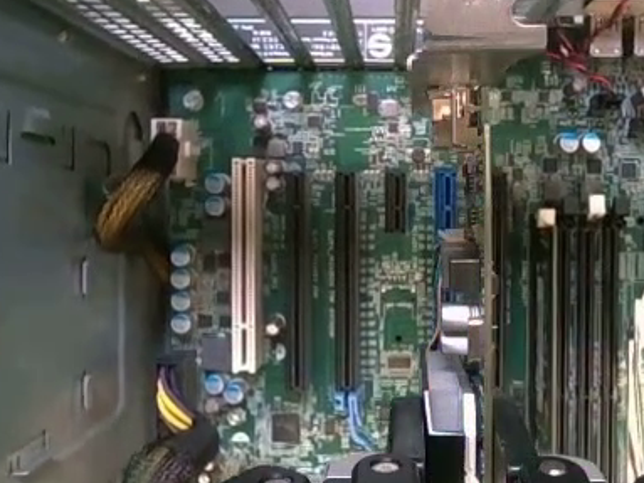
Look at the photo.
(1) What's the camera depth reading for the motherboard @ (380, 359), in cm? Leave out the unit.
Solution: 28.0
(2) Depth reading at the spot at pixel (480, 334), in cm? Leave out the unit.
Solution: 14.2
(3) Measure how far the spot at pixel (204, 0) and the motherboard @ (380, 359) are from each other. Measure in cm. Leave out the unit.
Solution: 15.8
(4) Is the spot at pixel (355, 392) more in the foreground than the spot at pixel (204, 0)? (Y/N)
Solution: N
